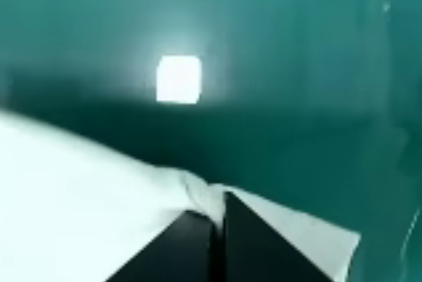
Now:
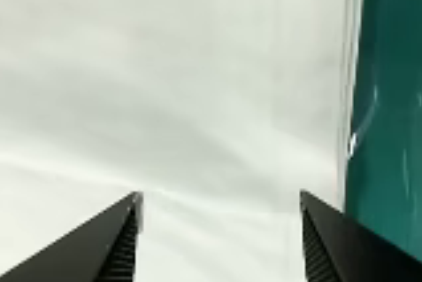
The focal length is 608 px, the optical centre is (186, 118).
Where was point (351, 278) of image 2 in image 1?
on the gripper
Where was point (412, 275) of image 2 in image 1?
on the gripper
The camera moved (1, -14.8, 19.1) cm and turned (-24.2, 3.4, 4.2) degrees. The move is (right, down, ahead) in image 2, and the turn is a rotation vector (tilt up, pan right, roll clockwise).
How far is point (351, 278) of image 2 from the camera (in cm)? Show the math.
Match in image 1: it moves with the camera, so can't triangulate
Depth ≈ 12.9 cm
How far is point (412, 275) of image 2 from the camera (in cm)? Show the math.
Match in image 1: it moves with the camera, so can't triangulate
Depth ≈ 11.8 cm
